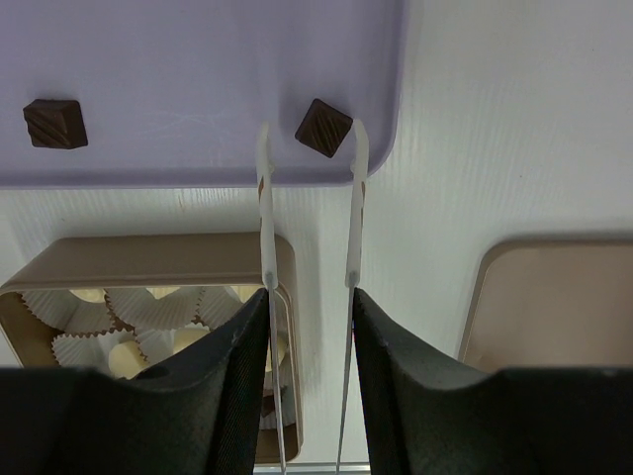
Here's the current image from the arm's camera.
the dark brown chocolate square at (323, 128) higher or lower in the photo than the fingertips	higher
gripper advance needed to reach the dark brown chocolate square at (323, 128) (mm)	114
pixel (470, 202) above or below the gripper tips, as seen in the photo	above
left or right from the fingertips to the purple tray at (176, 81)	left
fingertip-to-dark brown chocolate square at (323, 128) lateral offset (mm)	8 to the right
